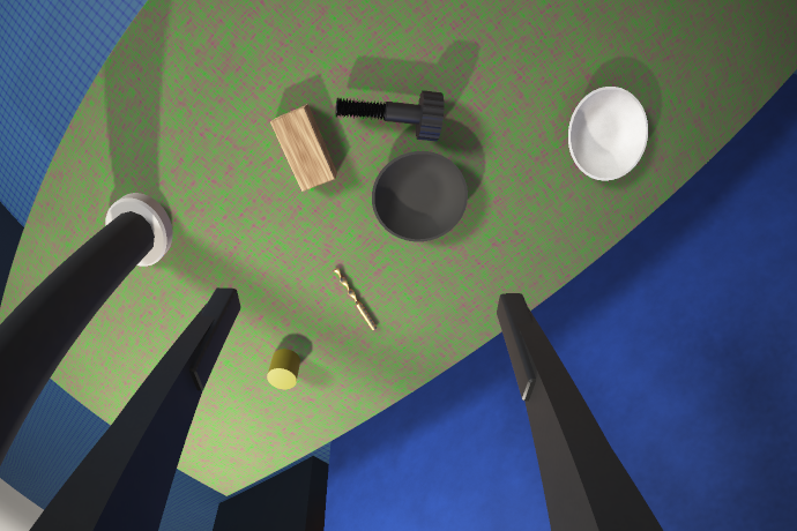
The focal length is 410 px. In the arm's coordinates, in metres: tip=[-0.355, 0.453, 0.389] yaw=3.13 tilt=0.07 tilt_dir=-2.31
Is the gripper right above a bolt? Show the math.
Bolt: at (402, 113)
Where the gripper would land: (372, 121)
Gap right in the picture ≈ 0.028 m
Gap up in the picture ≈ 0.012 m
Picture right, in the arm's axes = (cos(yaw), sin(yaw)) = (cos(3.13), sin(3.13)) = (-1.000, 0.012)
Picture up, in the arm's axes = (-sin(yaw), cos(yaw)) = (-0.012, -1.000)
Move = gap right × picture right + gap up × picture up = 0.028 × (-1.000, 0.012) + 0.012 × (-0.012, -1.000) = (-0.028, -0.012) m
Goal = tip + move = (-0.355, 0.453) + (-0.028, -0.012) = (-0.383, 0.441) m
Distance to move = √((-0.028)² + (-0.012)²) = 0.030 m
Lined up (within 0.02 m)? 0.030 ≥ 0.02, so no
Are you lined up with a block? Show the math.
Block: at (304, 148)
Where the gripper would land: (372, 121)
Gap right in the picture ≈ -0.067 m
Gap up in the picture ≈ -0.022 m
Picture right, in the arm's axes = (cos(yaw), sin(yaw)) = (cos(3.13), sin(3.13)) = (-1.000, 0.012)
Picture up, in the arm's axes = (-sin(yaw), cos(yaw)) = (-0.012, -1.000)
Move = gap right × picture right + gap up × picture up = -0.067 × (-1.000, 0.012) + (-0.022) × (-0.012, -1.000) = (0.067, 0.021) m
Goal = tip + move = (-0.355, 0.453) + (0.067, 0.021) = (-0.288, 0.474) m
Distance to move = √(0.067² + 0.021²) = 0.070 m
Lined up (within 0.02 m)? 0.070 ≥ 0.02, so no
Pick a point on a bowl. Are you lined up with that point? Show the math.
Bowl: at (419, 196)
Where the gripper would land: (372, 121)
Gap right in the picture ≈ 0.050 m
Gap up in the picture ≈ -0.080 m
Picture right, in the arm's axes = (cos(yaw), sin(yaw)) = (cos(3.13), sin(3.13)) = (-1.000, 0.012)
Picture up, in the arm's axes = (-sin(yaw), cos(yaw)) = (-0.012, -1.000)
Move = gap right × picture right + gap up × picture up = 0.050 × (-1.000, 0.012) + (-0.080) × (-0.012, -1.000) = (-0.049, 0.081) m
Goal = tip + move = (-0.355, 0.453) + (-0.049, 0.081) = (-0.404, 0.534) m
Distance to move = √((-0.049)² + 0.081²) = 0.095 m
Lined up (within 0.02 m)? 0.095 ≥ 0.02, so no
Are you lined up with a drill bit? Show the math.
Drill bit: at (356, 300)
Where the gripper would land: (372, 121)
Gap right in the picture ≈ -0.021 m
Gap up in the picture ≈ -0.209 m
Picture right, in the arm's axes = (cos(yaw), sin(yaw)) = (cos(3.13), sin(3.13)) = (-1.000, 0.012)
Picture up, in the arm's axes = (-sin(yaw), cos(yaw)) = (-0.012, -1.000)
Move = gap right × picture right + gap up × picture up = -0.021 × (-1.000, 0.012) + (-0.209) × (-0.012, -1.000) = (0.024, 0.209) m
Goal = tip + move = (-0.355, 0.453) + (0.024, 0.209) = (-0.331, 0.662) m
Distance to move = √(0.024² + 0.209²) = 0.210 m
Lined up (within 0.02 m)? 0.210 ≥ 0.02, so no
